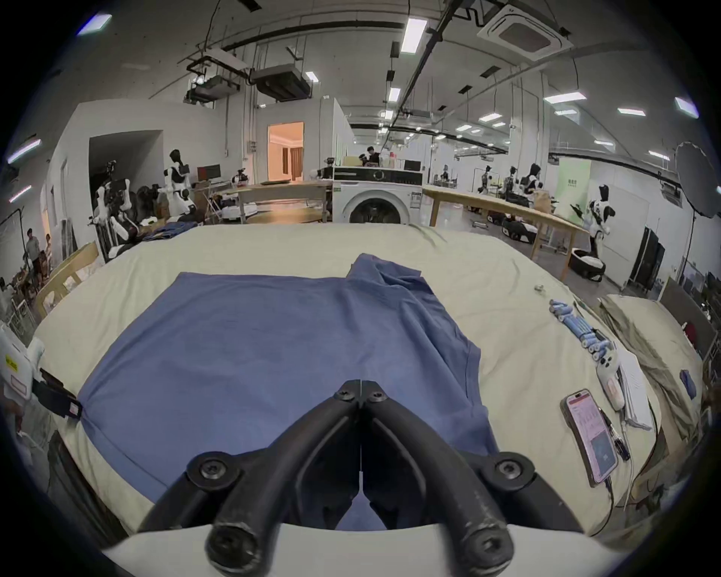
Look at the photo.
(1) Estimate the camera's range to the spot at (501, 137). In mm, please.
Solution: 5474 mm
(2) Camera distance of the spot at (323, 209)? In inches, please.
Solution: 64.0 in
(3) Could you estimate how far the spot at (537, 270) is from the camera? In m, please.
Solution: 0.621 m
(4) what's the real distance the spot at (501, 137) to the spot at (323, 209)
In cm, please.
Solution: 837.8 cm
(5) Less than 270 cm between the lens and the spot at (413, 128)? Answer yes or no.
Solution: no
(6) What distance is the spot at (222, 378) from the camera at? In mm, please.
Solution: 227 mm
